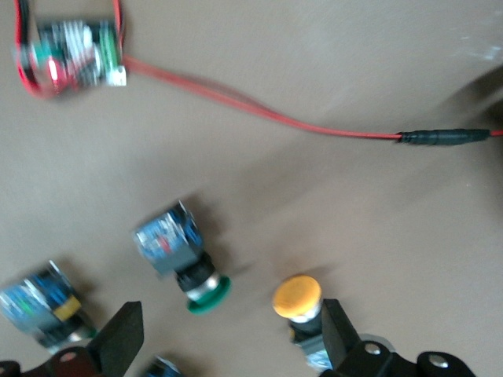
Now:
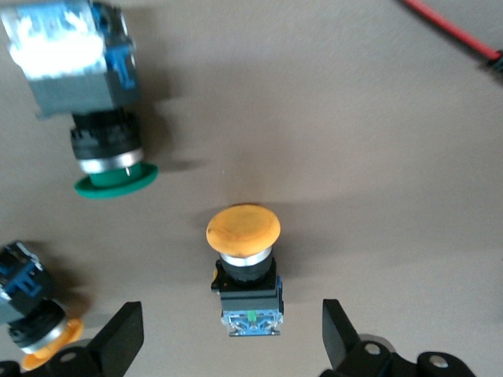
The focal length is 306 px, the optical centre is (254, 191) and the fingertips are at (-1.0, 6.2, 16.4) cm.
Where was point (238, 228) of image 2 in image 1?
[292, 297]
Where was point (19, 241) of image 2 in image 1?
[156, 354]
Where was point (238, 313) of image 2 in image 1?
[317, 355]
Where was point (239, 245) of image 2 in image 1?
[297, 308]
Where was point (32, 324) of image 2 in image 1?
out of view
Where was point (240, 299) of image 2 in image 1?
[314, 344]
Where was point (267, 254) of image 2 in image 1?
[318, 307]
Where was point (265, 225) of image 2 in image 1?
[308, 288]
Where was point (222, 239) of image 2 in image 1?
[285, 308]
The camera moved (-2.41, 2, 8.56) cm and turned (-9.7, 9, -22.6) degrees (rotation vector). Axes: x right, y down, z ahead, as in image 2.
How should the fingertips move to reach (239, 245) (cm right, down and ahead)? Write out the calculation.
Same point in image 1: (297, 308)
Lens distortion: small
With the camera's turn undone = (297, 308) rotated by (9.7, -9, 22.6) degrees = (213, 251)
Shift in x = 213 - 239 = -26 px
Pixels from centre = 213 - 254 = -41 px
Depth = (focal length · move right - pixels from centre · move ahead) / shift = (306 · (-2.41) - (-41) · 8.56) / (-26) = (-737.46 - (-350.96)) / (-26) = -386.5 / (-26) = 14.9 cm
Right of the camera = (x - centre x) · depth / focal length = (239 - 254) · 14.9 / 306 = -0.7 cm
Down from the camera = (y - centre y) · depth / focal length = (245 - 191) · 14.9 / 306 = 2.6 cm
Offset = (right, down, depth) - fingertips = (-0.7, 2.6, 14.9) - (-1.0, 6.2, 16.4) = (0.3, -3.6, -1.5) cm
Would closing now pinch that exact spot? no
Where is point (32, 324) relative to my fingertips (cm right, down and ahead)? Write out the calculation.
Same point in image 1: out of view, so can't triangulate
Estimated depth ≈ 19.3 cm
Right of the camera = (x - centre x) · depth / focal length = (32 - 254) · 19.3 / 306 = -14.0 cm
Down from the camera = (y - centre y) · depth / focal length = (324 - 191) · 19.3 / 306 = 8.4 cm
Offset = (right, down, depth) - fingertips = (-14.0, 8.4, 19.3) - (-1.0, 6.2, 16.4) = (-13.0, 2.2, 2.9) cm
Would closing now pinch that exact spot? no
